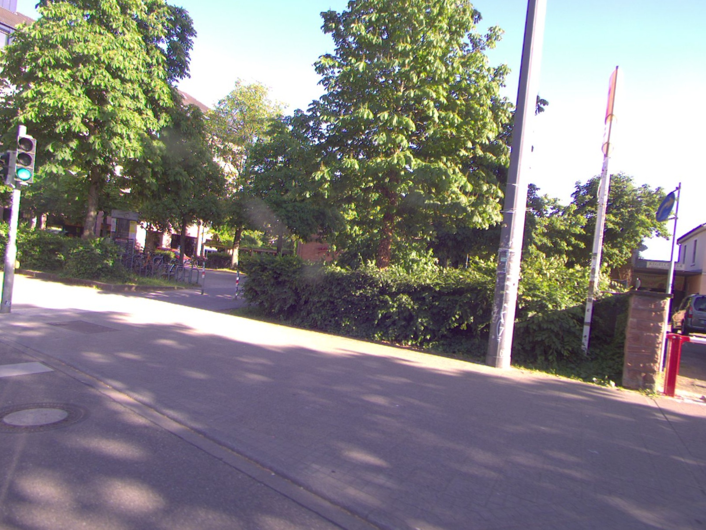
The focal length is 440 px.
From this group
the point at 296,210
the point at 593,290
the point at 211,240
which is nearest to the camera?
the point at 593,290

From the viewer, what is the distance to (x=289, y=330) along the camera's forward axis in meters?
9.66

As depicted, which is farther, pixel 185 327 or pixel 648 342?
pixel 185 327

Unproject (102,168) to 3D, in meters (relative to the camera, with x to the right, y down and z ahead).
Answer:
(-9.77, -3.59, 17.38)

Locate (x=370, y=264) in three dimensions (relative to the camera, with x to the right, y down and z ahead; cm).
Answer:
(42, -1, 1006)

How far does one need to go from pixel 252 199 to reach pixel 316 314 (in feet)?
50.9

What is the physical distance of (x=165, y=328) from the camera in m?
8.67

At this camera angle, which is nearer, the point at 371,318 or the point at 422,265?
the point at 371,318

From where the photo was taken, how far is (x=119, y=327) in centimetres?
836

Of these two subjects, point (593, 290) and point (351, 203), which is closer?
point (593, 290)

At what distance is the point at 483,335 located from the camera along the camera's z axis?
933 cm

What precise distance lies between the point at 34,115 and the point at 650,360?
16989mm

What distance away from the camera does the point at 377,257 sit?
11137 millimetres

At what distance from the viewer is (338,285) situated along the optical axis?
32.9 ft

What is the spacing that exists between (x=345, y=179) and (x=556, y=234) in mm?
26099

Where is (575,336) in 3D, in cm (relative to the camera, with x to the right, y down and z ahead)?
(469, 145, 902)

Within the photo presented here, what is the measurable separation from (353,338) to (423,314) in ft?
5.29

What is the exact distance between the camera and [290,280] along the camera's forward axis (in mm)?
10560

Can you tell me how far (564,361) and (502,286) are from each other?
1920mm

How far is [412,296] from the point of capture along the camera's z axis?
943 centimetres

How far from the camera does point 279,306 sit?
34.9 feet

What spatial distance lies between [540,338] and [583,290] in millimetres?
1264

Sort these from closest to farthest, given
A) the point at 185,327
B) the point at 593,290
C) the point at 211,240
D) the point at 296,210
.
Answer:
the point at 593,290 → the point at 185,327 → the point at 296,210 → the point at 211,240
